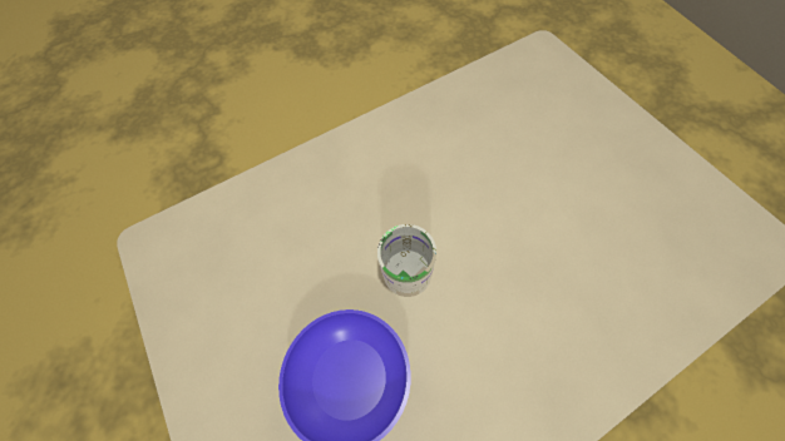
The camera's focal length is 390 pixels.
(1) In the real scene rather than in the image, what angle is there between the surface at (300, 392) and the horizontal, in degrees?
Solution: about 39°
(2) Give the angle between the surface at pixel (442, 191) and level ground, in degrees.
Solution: about 0°
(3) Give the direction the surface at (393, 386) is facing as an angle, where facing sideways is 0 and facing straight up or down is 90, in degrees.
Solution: about 54°
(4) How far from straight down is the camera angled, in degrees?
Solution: about 26°
